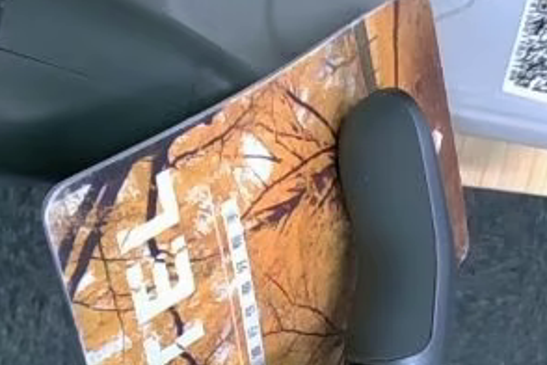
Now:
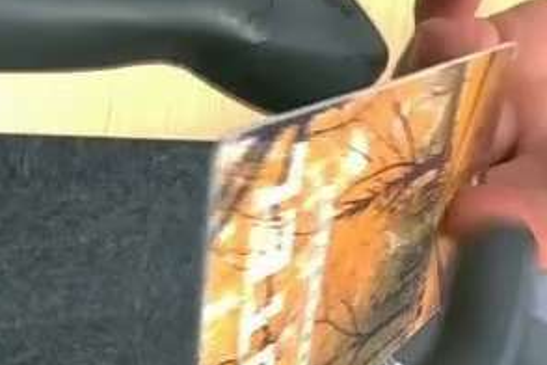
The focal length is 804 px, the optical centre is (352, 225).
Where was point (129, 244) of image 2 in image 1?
[498, 305]
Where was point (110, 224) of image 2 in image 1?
[482, 281]
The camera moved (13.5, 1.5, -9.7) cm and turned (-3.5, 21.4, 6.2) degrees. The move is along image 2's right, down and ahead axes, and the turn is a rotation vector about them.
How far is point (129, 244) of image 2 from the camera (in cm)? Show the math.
Match in image 1: (498, 305)
Lens distortion: small
Corrected for the turn = (498, 305) rotated by (3.5, -21.4, -6.2) degrees = (200, 255)
Parallax in x = 200 - 129 = 71 px
Pixels from centre = 200 - 352 = -152 px
Depth = (focal length * move right - pixels from centre * move ahead) / parallax = (804 * 13.5 - (-152) * (-9.7)) / 71 = (10854 - 1474.4) / 71 = 9379.6 / 71 = 132.1 cm
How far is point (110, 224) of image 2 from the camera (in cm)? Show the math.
Match in image 1: (482, 281)
Lens distortion: small
Corrected for the turn = (482, 281) rotated by (3.5, -21.4, -6.2) degrees = (181, 234)
Parallax in x = 181 - 110 = 71 px
Pixels from centre = 181 - 352 = -171 px
Depth = (focal length * move right - pixels from centre * move ahead) / parallax = (804 * 13.5 - (-171) * (-9.7)) / 71 = (10854 - 1658.7) / 71 = 9195.3 / 71 = 129.5 cm
